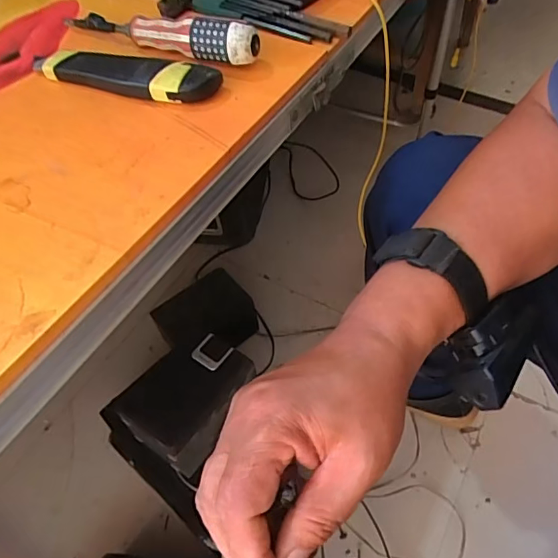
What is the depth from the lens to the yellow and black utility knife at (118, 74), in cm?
38.1
